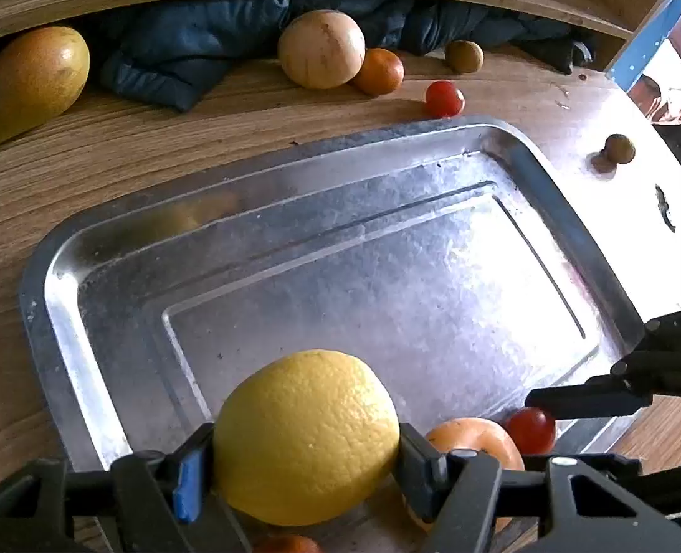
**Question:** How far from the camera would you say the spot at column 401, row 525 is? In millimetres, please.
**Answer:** 160 millimetres, roughly.

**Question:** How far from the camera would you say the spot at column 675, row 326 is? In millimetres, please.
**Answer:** 158 millimetres, roughly.

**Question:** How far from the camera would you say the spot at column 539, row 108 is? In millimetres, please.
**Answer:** 334 millimetres, roughly.

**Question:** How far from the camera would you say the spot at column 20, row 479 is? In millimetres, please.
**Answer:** 70 millimetres, roughly.

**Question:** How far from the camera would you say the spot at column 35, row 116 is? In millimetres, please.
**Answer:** 184 millimetres, roughly.

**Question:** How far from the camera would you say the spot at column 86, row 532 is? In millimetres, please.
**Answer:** 127 millimetres, roughly.

